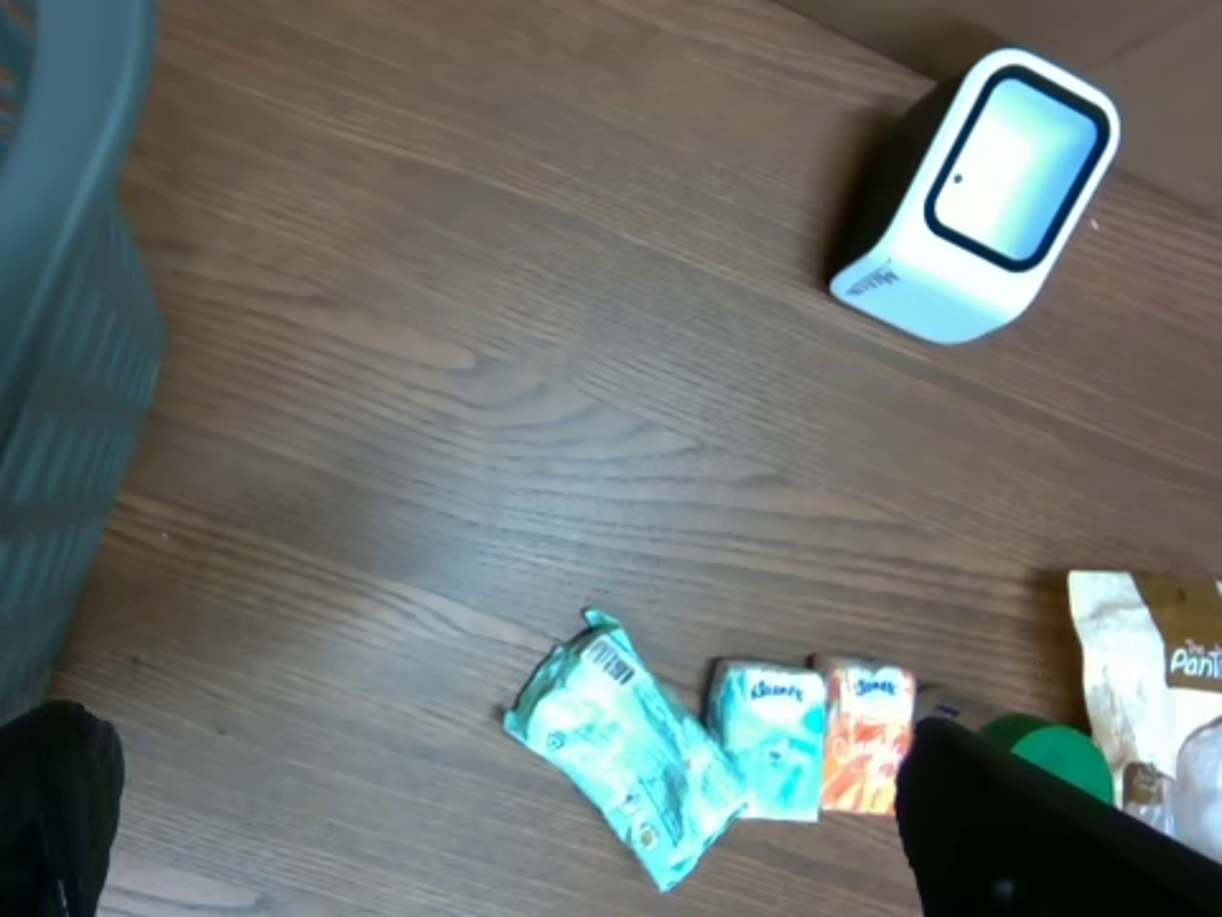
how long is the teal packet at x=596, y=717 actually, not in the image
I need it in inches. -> 4.6 inches
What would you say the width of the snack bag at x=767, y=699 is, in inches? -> 2.1 inches
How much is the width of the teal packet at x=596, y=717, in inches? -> 2.6 inches
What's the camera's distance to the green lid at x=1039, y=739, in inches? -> 15.2 inches
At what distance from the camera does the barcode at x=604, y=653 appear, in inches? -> 16.2 inches
